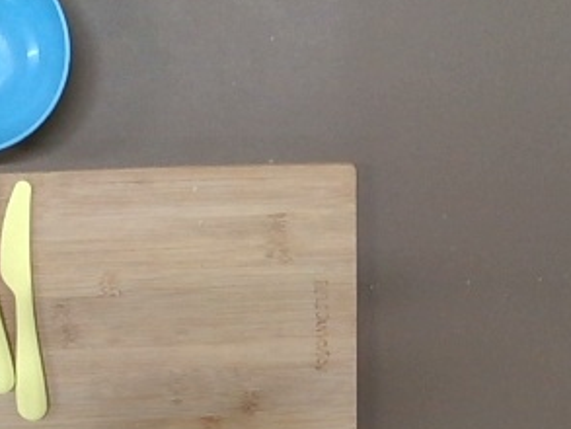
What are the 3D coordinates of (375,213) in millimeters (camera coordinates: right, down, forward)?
(65, 0, 562)

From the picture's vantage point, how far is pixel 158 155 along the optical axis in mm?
540

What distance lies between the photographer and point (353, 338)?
0.556 meters

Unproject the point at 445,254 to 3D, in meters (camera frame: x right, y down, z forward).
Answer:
(0.118, 0.030, 0.571)

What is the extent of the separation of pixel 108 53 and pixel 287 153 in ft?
0.476

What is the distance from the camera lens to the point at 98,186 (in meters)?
0.525

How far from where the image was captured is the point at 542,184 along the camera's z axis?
1.882ft

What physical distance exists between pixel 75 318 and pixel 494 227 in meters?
0.315

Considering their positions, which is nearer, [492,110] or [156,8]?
[156,8]

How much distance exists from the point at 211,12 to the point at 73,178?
0.152 m

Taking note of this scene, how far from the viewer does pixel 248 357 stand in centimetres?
54.8

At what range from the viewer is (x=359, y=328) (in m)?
0.569

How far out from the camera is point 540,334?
1.921ft

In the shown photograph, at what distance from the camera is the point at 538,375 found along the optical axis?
23.19 inches

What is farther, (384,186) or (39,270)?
(384,186)

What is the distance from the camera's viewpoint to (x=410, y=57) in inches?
21.78

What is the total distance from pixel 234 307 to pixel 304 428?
107 mm

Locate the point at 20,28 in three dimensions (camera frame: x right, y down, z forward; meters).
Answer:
(-0.180, -0.126, 0.505)

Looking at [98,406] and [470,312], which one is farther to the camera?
[470,312]

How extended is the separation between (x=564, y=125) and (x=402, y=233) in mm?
142

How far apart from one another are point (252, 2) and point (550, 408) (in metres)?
0.381
